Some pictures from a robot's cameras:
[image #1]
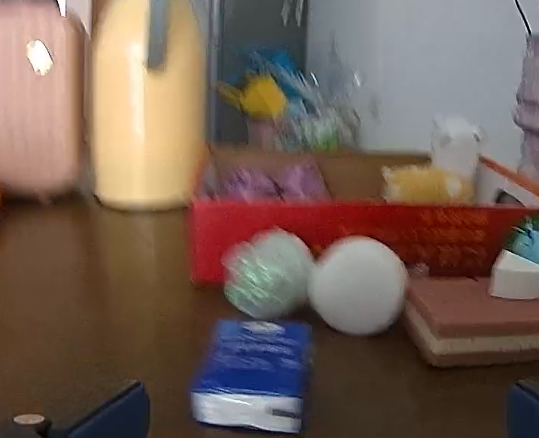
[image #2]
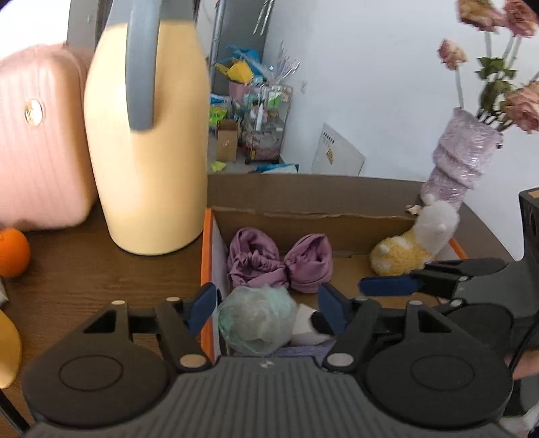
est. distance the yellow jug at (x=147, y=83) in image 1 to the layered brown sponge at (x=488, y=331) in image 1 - 450 mm
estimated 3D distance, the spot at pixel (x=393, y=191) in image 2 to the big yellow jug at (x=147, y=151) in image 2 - 502 mm
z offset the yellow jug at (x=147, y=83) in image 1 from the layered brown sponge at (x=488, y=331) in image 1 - 283 mm
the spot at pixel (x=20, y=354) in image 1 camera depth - 337 mm
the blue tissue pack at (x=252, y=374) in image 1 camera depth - 283 mm
